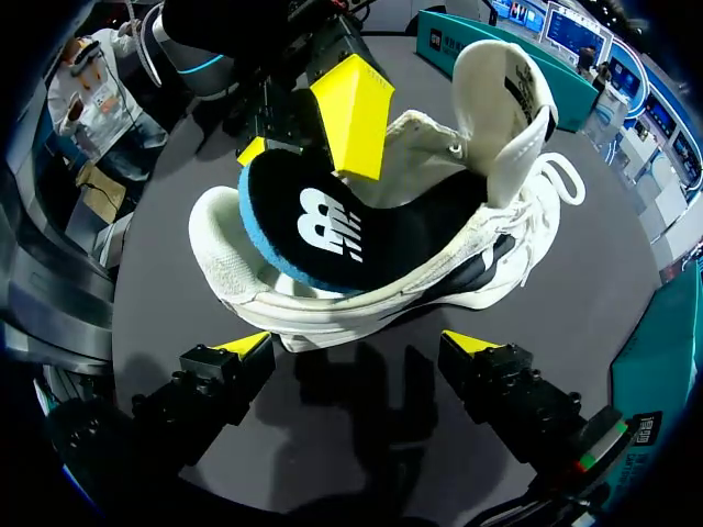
Q: How far off is the spot at (x=269, y=116) from whoever took this picture?
A: 9.0 centimeters
Q: How far off is the spot at (x=505, y=291) from whoever took this picture?
A: 15.7 centimeters
Q: How far off is the shoe at (x=439, y=275) from whoever took this picture?
A: 8.8 centimeters
Q: How far off is the spot at (x=189, y=311) from whoever took this picture?
A: 17.9 centimeters
Q: How far off is the spot at (x=231, y=336) from whoever took this picture?
A: 17.0 centimeters
Q: How far off is the spot at (x=270, y=359) from whoever took this picture?
A: 10.3 centimeters
Q: Say the depth of the spot at (x=352, y=324).
A: 10.9 centimeters
Q: I want to know how far the spot at (x=259, y=118) is from the camera.
A: 8.9 centimeters
